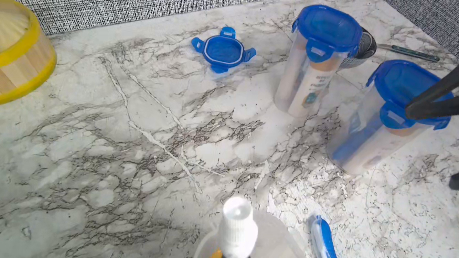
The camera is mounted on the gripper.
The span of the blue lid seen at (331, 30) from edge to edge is 8.3 cm.
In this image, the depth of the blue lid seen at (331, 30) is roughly 29.1 cm.
